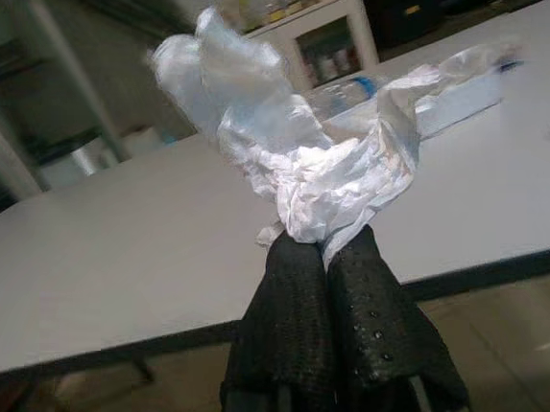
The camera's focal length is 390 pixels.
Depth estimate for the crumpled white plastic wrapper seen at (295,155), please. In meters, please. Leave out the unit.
0.106
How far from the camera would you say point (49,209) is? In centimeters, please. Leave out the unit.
79.0
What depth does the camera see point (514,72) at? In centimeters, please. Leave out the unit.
43.9
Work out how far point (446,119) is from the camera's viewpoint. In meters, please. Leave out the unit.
0.362
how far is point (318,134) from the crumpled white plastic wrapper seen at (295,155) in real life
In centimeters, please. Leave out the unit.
0.9
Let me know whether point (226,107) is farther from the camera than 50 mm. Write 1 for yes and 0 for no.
1
